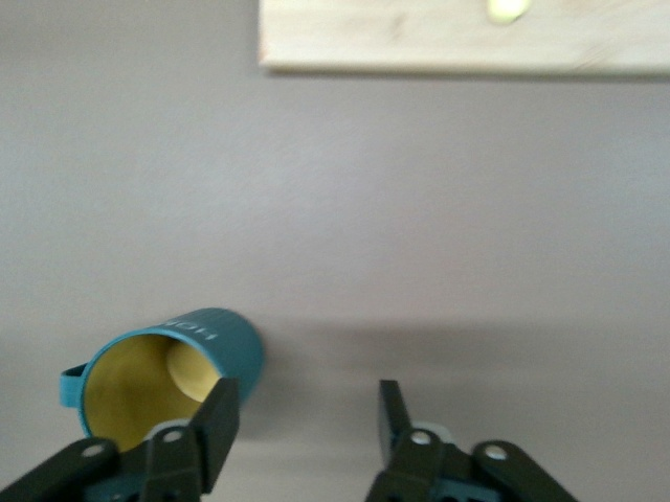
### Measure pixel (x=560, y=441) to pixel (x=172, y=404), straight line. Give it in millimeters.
Somewhere around 285 mm.

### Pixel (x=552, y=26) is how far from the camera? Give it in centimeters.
The camera is 28.3 cm from pixel (x=552, y=26).

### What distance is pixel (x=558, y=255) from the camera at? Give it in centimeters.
About 29.7 cm from the camera.

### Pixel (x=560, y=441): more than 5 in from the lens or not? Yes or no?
yes

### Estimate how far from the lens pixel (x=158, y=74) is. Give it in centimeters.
Roughly 30.9 cm.

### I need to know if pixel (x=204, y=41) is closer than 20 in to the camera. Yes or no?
yes

